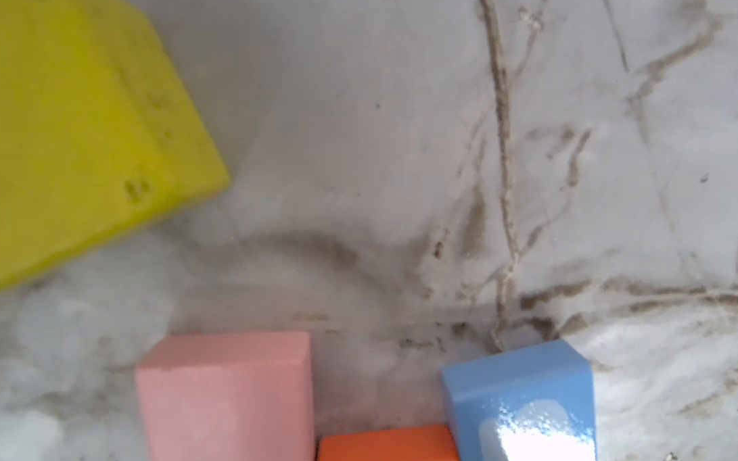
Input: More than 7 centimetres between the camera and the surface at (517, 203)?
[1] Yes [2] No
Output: 1
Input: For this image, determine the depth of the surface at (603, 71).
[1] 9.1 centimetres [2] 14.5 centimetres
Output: 1
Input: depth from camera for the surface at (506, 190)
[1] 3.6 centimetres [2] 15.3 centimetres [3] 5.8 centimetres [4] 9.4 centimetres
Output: 4
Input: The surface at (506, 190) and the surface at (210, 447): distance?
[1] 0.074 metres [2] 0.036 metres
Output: 1
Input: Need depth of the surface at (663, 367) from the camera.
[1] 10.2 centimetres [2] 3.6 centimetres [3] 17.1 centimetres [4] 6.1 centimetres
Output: 1
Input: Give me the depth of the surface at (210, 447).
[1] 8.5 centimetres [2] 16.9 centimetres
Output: 1
